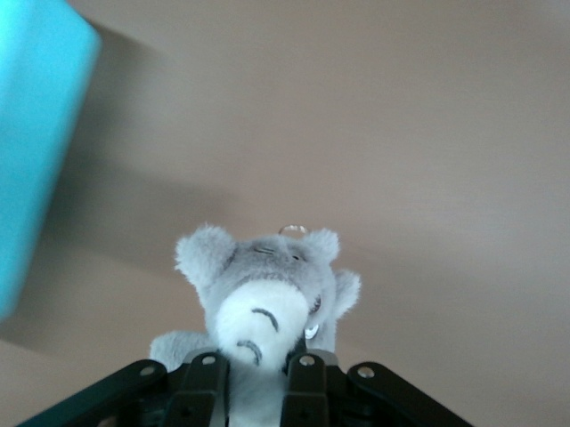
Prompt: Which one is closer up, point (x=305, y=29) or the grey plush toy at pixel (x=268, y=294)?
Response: The grey plush toy at pixel (x=268, y=294) is closer.

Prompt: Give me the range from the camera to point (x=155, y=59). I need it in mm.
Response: Looks like 318 millimetres.

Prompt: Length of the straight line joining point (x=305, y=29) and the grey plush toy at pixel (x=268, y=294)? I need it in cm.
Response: It's about 27.3 centimetres.

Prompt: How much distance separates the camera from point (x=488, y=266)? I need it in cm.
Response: Its depth is about 36.2 centimetres.

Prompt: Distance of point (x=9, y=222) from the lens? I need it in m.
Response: 0.286 metres or so.

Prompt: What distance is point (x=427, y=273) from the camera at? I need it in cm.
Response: The depth is 36.0 centimetres.

